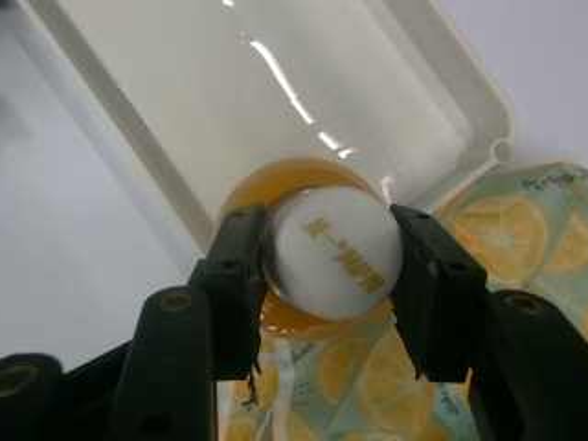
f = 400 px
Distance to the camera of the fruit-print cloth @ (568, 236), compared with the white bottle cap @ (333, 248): farther.
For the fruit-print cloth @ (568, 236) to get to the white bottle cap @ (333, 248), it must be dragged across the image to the left.
